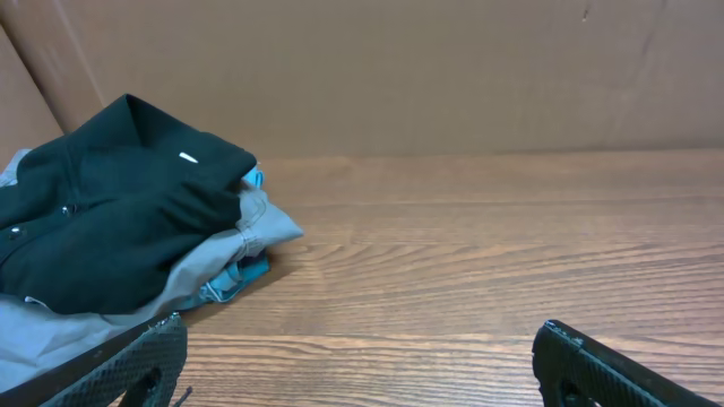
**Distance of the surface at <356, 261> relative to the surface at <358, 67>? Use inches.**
The distance separating the surface at <358, 67> and the surface at <356, 261> is roughly 11.8in.

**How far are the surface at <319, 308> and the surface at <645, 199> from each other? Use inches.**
Straight-line distance, the surface at <319, 308> to the surface at <645, 199>: 17.0in.

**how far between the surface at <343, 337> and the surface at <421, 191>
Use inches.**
The distance from the surface at <343, 337> to the surface at <421, 191> is 10.2in.

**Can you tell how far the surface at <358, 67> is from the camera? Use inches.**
From the viewpoint of this photo, the surface at <358, 67> is 21.0in away.

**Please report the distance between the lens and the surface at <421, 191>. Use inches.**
The z-distance from the camera to the surface at <421, 191> is 19.9in.

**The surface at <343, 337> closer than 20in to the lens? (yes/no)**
yes

